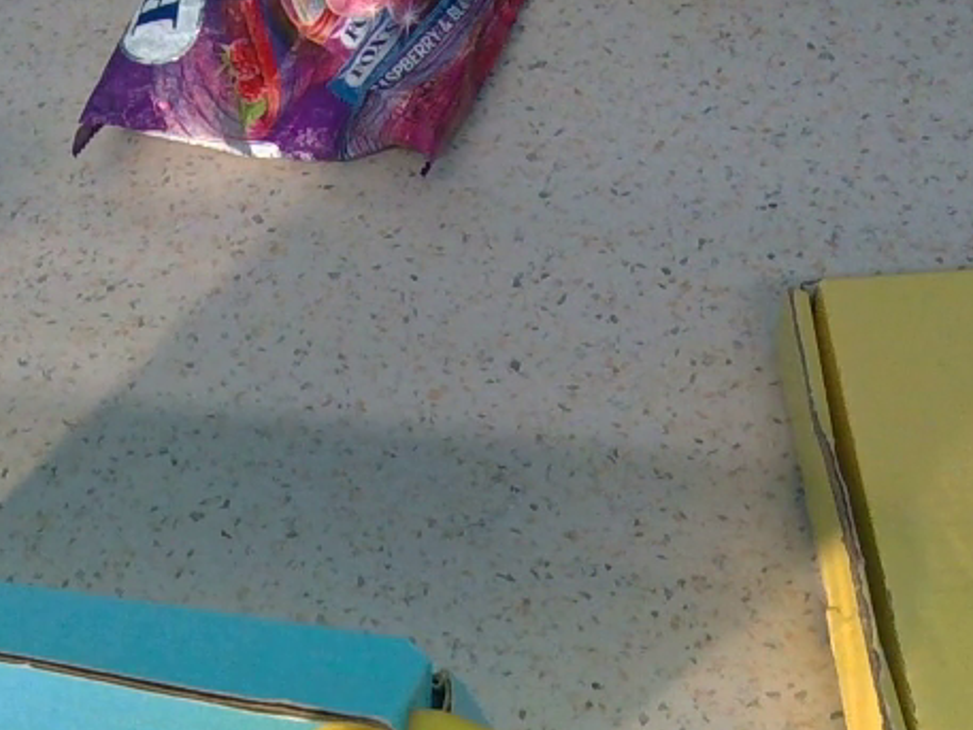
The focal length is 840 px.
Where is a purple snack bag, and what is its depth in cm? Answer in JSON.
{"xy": [318, 30], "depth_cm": 29.4}
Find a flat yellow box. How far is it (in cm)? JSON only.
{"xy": [959, 550], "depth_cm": 19.1}
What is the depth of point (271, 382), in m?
0.275
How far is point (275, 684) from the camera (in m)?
0.094
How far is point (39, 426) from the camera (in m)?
0.282
